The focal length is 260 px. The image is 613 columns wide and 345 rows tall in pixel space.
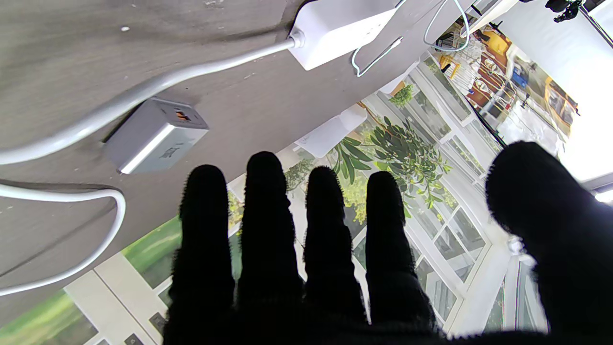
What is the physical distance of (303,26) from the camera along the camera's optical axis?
21.3 centimetres

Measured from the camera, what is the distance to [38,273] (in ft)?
0.898

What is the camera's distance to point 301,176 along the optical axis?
647 millimetres

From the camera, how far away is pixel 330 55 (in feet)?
0.861

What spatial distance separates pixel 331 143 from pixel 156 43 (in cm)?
57.5

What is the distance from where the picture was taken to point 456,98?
3.318 feet

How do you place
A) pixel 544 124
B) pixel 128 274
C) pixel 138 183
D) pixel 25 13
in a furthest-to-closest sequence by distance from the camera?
pixel 544 124
pixel 128 274
pixel 138 183
pixel 25 13

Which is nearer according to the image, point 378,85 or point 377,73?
point 377,73

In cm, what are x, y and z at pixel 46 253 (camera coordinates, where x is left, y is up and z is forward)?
(26.1, -8.2, 25.2)

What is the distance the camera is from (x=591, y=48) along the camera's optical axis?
69.02 inches

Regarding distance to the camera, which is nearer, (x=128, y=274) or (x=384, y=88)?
(x=128, y=274)

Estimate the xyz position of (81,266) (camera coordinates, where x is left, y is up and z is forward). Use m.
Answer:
(0.264, -0.110, 0.295)

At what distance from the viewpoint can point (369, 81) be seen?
664 millimetres

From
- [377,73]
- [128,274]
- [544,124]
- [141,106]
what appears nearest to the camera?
[141,106]

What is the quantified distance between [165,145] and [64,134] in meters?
0.083

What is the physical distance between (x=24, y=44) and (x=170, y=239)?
45.4cm

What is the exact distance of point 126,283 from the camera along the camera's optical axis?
43.1 centimetres

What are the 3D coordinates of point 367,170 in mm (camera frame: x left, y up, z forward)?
(-150, 0, 714)

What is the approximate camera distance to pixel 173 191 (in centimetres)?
36.9

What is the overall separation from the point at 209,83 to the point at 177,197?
25.2cm

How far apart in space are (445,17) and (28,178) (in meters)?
0.796

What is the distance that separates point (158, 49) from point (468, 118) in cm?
111.8

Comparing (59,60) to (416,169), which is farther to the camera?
(416,169)
